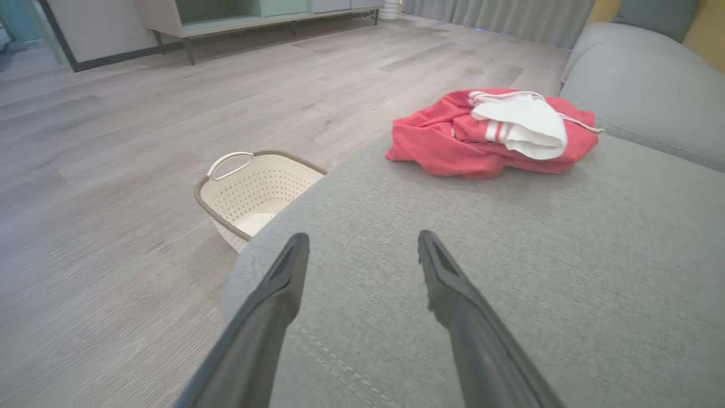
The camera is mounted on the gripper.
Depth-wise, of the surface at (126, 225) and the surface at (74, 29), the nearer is the surface at (126, 225).
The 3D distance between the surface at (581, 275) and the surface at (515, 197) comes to 8.3 centimeters.
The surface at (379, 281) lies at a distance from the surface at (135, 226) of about 75.3 centimeters.
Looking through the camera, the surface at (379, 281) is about 19.3 centimeters away.
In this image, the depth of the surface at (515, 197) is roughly 24.7 centimeters.
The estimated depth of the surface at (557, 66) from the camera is 217.5 centimeters.
